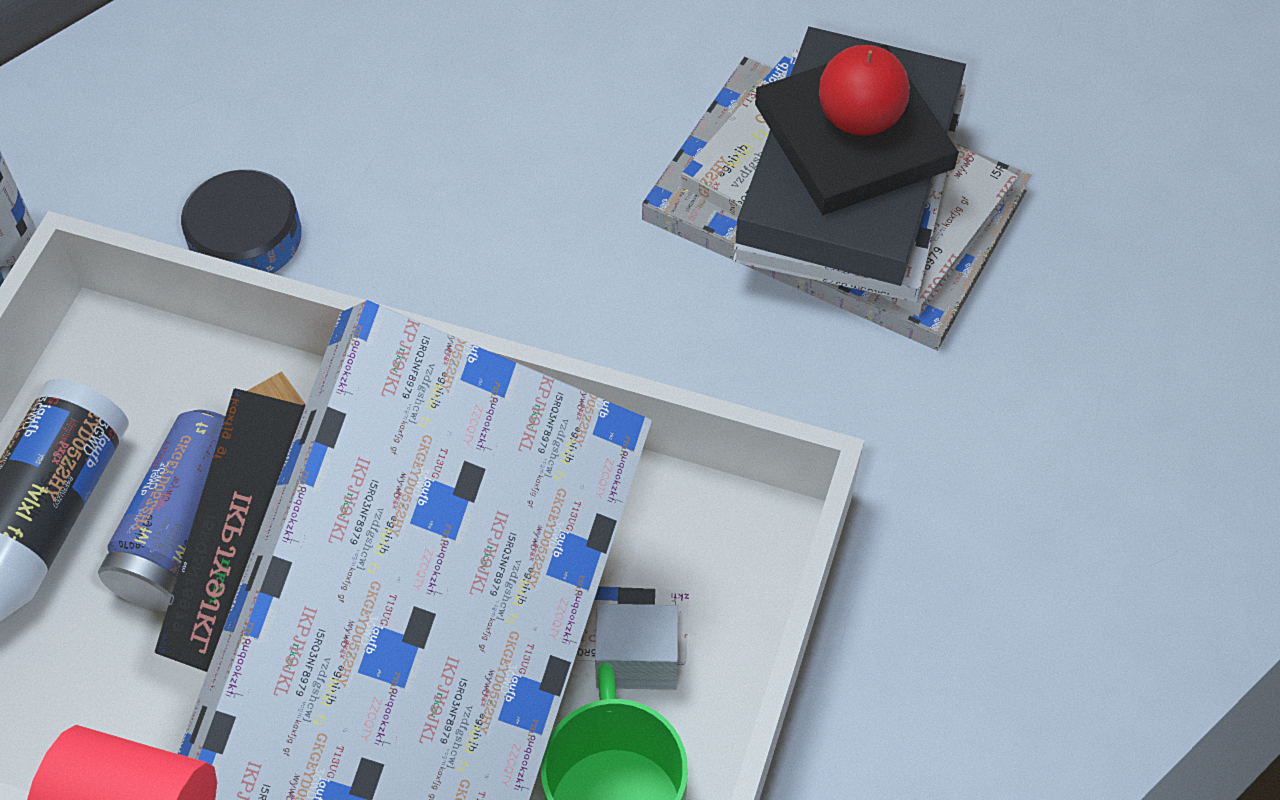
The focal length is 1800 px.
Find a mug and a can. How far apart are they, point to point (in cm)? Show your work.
Mug: at (614, 752), depth: about 114.3 cm
Can: at (243, 220), depth: about 132.9 cm
Offset in the image plane: about 45.1 cm
Depth offset = 132.9 - 114.3 = 18.6 cm
Distance = sqrt(offset in the image plane^2 + depth offset^2) = sqrt(45.1^2 + 18.6^2) = 48.8 cm
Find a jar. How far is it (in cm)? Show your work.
Position in the image: (162, 514)
Edge pixels: (129, 601), (186, 412)
Apparent span = sqrt((186 - 129)^2 + (601 - 412)^2) = 197 px
Real span: about 13.1 cm
Depth = focal length * real span / apparent span = 1800 * 13.1 / 197 = 119.7 cm
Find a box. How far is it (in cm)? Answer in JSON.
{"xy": [846, 156], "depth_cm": 127.3}
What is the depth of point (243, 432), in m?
1.087
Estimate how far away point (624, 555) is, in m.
1.221
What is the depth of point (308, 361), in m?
1.302
